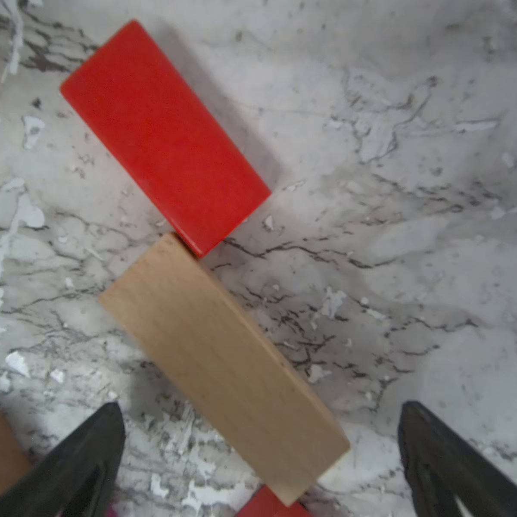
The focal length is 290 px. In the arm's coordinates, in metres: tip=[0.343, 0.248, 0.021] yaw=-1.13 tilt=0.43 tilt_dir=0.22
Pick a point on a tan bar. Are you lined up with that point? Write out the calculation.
Tan bar: pixel (222, 358)
Spot straight below the gripper: (255, 422)
Error right in the image ≈ -0.011 m
Error up in the image ≈ 0.022 m
Image right, in the arm's axes = (cos(yaw), sin(yaw)) = (cos(-1.13), sin(-1.13)) = (0.427, -0.904)
Image up, in the arm's axes = (-sin(yaw), cos(yaw)) = (0.904, 0.427)
Move = error right * image right + error up * image up = -0.011 * (0.427, -0.904) + 0.022 * (0.904, 0.427) = (0.015, 0.019) m
Target = tip + move = (0.343, 0.248) + (0.015, 0.019) = (0.358, 0.267) m
Distance to move = sqrt(0.015^2 + 0.019^2) = 0.024 m
Lined up (within 0.02 m)? 0.024 >= 0.02, so no
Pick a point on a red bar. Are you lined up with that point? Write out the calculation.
Red bar: pixel (164, 134)
Spot straight below the gripper: (255, 422)
Error right in the image ≈ -0.027 m
Error up in the image ≈ 0.083 m
Image right, in the arm's axes = (cos(yaw), sin(yaw)) = (cos(-1.13), sin(-1.13)) = (0.427, -0.904)
Image up, in the arm's axes = (-sin(yaw), cos(yaw)) = (0.904, 0.427)
Move = error right * image right + error up * image up = -0.027 * (0.427, -0.904) + 0.083 * (0.904, 0.427) = (0.064, 0.060) m
Target = tip + move = (0.343, 0.248) + (0.064, 0.060) = (0.407, 0.308) m
Distance to move = sqrt(0.064^2 + 0.060^2) = 0.088 m
Lined up (within 0.02 m)? 0.088 >= 0.02, so no
